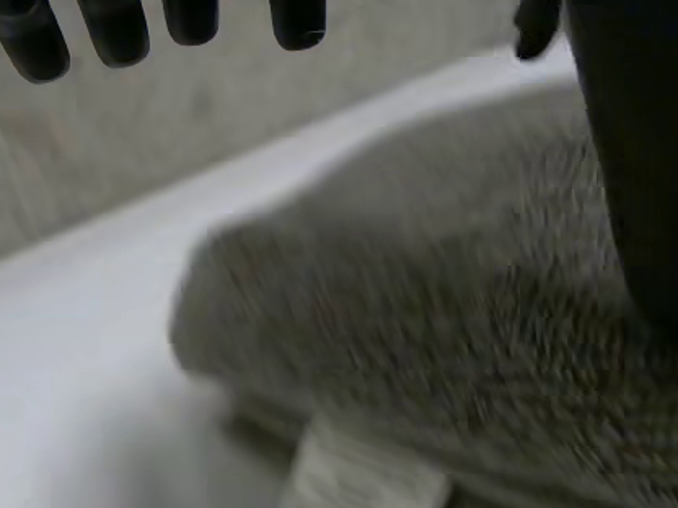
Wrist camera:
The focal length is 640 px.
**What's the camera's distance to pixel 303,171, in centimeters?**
Close to 62.5 centimeters.

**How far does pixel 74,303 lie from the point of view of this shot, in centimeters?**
Roughly 45.5 centimeters.

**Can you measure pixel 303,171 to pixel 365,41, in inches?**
Straight line: 10.5 inches.

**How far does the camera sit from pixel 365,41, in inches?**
Estimated at 31.6 inches.

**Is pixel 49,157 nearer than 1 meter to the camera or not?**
yes

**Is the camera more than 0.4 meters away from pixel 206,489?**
no

